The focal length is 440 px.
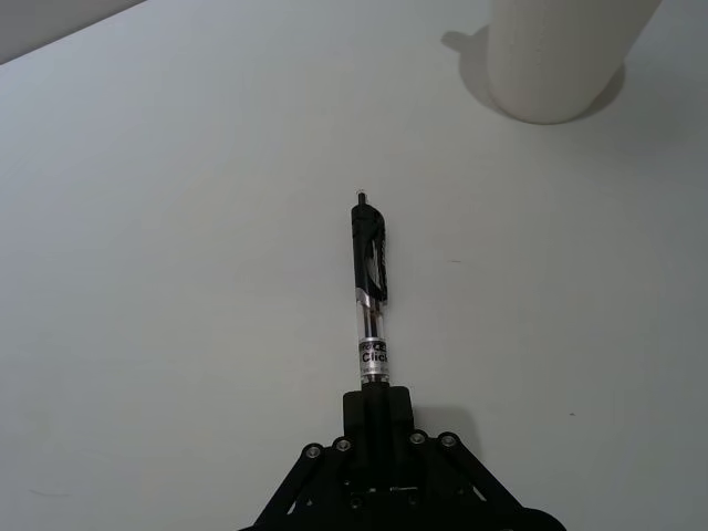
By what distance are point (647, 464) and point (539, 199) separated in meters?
0.121

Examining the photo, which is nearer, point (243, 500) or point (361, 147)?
point (243, 500)

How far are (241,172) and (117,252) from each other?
7.3 centimetres

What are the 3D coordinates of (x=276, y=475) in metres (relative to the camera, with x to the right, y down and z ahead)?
(-0.031, 0.083, 0.166)

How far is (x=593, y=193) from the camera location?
21.6 cm

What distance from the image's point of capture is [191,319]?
0.194m

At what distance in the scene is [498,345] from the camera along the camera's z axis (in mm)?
185

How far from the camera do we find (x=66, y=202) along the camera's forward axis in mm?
226

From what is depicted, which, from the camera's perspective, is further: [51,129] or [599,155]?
[51,129]

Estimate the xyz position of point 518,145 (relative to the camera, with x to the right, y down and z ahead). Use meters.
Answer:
(0.086, -0.060, 0.230)

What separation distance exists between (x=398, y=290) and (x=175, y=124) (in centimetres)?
16.2

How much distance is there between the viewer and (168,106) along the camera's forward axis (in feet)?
0.842

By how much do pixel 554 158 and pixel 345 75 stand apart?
0.128m

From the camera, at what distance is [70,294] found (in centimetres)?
20.2

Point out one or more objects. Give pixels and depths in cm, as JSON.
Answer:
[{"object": "black click pen", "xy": [367, 278], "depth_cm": 18.9}]

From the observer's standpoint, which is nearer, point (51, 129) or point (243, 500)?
point (243, 500)

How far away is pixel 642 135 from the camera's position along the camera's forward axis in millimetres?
229

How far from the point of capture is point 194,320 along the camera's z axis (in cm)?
19.4
